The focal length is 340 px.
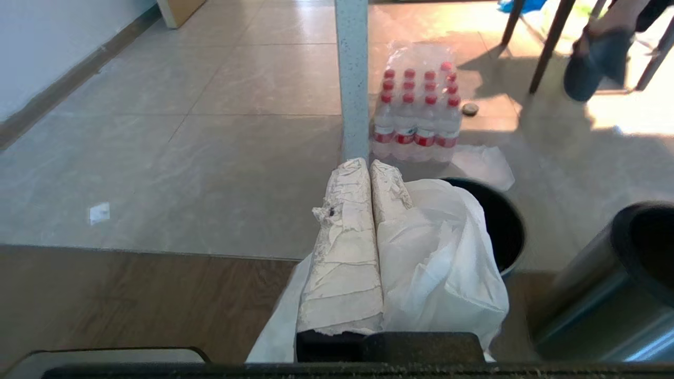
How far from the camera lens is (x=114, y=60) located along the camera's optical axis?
1.70m

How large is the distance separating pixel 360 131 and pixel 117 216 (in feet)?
2.68

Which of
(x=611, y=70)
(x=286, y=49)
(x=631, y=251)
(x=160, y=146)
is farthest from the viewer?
(x=286, y=49)

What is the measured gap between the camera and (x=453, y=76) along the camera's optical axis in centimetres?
104.3

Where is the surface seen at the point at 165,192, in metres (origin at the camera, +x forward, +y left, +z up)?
(1.049, 0.533, -0.007)

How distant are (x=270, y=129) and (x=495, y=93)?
0.89 metres

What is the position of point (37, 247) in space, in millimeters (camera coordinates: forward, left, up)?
(927, 823, -156)

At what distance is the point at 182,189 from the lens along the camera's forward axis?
1.05 meters

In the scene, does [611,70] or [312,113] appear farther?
[312,113]

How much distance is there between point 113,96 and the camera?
57.59 inches

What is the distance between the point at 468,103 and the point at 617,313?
948mm

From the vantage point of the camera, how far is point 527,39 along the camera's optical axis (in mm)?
1644

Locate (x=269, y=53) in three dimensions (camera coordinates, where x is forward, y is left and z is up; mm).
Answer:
(1663, 333, 671)

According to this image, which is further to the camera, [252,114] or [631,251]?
[252,114]

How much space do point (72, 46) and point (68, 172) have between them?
754 millimetres

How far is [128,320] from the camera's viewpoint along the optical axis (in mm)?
776

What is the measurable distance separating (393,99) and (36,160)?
4.071 feet

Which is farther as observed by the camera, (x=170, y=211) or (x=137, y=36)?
(x=137, y=36)

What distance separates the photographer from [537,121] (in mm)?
1205

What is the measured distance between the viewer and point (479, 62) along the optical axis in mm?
1513

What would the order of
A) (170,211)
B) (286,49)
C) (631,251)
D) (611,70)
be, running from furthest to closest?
1. (286,49)
2. (170,211)
3. (611,70)
4. (631,251)

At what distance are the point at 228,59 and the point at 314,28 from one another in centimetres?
51.3

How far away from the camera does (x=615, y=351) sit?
1.776 ft
